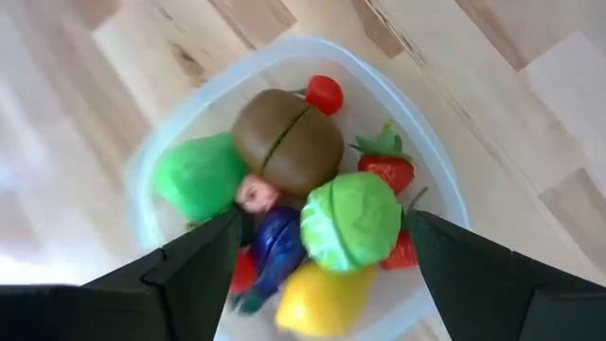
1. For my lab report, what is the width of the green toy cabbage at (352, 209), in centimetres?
Roughly 5.0 centimeters
